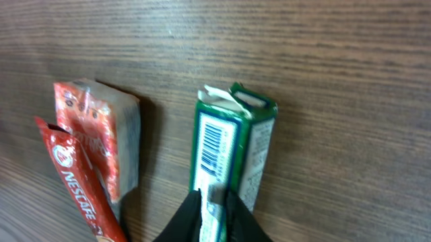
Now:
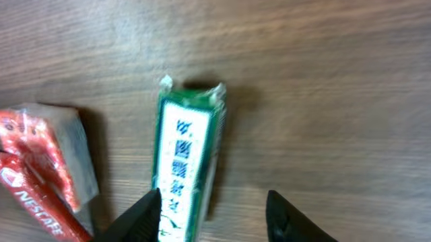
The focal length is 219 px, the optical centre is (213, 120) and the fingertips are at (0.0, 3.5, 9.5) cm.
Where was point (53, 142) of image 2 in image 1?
[112, 130]
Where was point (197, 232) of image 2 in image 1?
out of view
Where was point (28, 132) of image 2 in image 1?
[88, 113]
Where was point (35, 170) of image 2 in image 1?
[85, 153]
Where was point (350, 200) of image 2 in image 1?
out of view
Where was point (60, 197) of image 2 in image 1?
[102, 185]
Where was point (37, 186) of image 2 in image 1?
[84, 170]
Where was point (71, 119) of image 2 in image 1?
[132, 108]
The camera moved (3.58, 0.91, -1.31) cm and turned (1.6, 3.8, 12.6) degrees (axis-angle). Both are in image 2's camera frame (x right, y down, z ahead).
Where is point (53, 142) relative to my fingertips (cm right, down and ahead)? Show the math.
Match in image 1: (112, 130)
Lens distortion: small
With the camera's turn undone = (112, 130) rotated by (-1.6, -3.8, -12.6) degrees = (99, 161)
Disparity in x = 99 - 53 = 46 px
Pixels from centre = 99 - 213 = -114 px
Depth = (focal length * move right - pixels from centre * move ahead) / disparity = (219 * 3.58 - (-114) * (-1.31)) / 46 = (784.02 - 149.34) / 46 = 634.68 / 46 = 13.8 cm
Right of the camera = (x - centre x) * depth / focal length = (53 - 213) * 13.8 / 219 = -10.1 cm
Down from the camera = (y - centre y) * depth / focal length = (142 - 120) * 13.8 / 219 = 1.4 cm
From the fingertips = (right, down, depth) - fingertips = (-10.1, 1.4, 13.8) - (0.0, 3.5, 9.5) = (-10.1, -2.1, 4.3) cm
If I closed now, would that point be between the fingertips? no
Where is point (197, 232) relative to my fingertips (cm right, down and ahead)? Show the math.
Match in image 1: out of view, so can't triangulate
Depth by eye: about 13.0 cm
Right of the camera = (x - centre x) * depth / focal length = (197 - 213) * 13.0 / 219 = -0.9 cm
Down from the camera = (y - centre y) * depth / focal length = (232 - 120) * 13.0 / 219 = 6.6 cm
From the fingertips = (right, down, depth) - fingertips = (-0.9, 6.6, 13.0) - (0.0, 3.5, 9.5) = (-0.9, 3.1, 3.5) cm
If I closed now, would that point be between the fingertips? no
